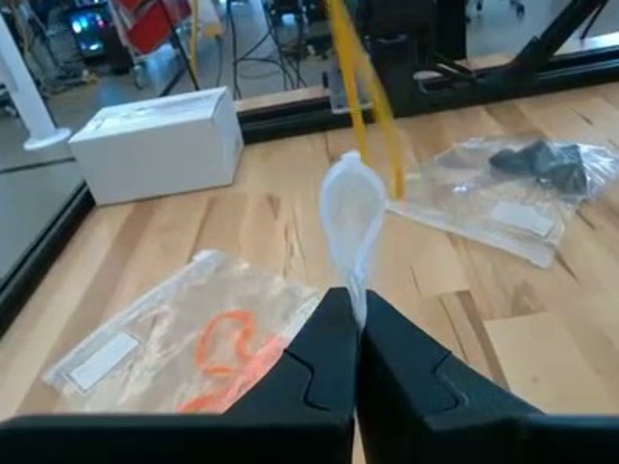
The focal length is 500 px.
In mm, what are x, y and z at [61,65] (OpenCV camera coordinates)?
(-1863, -1248, 3726)

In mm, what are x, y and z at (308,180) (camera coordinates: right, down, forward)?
(-1, -54, 518)

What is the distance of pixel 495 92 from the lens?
58.8 centimetres

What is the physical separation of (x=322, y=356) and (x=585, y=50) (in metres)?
0.689

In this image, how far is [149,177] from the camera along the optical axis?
0.532 m

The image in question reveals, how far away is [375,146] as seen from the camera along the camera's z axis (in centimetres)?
55.1

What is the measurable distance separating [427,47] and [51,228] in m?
0.459

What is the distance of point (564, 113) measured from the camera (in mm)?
535

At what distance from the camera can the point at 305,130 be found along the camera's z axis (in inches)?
24.21

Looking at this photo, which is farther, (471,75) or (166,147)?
(471,75)

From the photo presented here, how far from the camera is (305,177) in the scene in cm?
52.2

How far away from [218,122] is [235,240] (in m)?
0.144

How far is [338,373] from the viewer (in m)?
0.067

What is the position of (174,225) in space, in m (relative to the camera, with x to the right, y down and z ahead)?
(-0.133, -0.007, 0.492)

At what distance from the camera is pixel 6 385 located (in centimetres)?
34.8

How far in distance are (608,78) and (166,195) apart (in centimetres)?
52.6

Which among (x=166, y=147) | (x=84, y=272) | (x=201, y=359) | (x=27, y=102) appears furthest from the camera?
(x=27, y=102)

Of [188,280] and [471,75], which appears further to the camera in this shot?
[471,75]

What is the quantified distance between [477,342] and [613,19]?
329.0 cm

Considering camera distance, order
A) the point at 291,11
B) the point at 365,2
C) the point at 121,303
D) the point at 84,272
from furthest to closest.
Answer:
1. the point at 291,11
2. the point at 365,2
3. the point at 84,272
4. the point at 121,303

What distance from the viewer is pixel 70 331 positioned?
0.384 metres

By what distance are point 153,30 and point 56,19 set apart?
2.595 ft

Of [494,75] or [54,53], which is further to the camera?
[54,53]
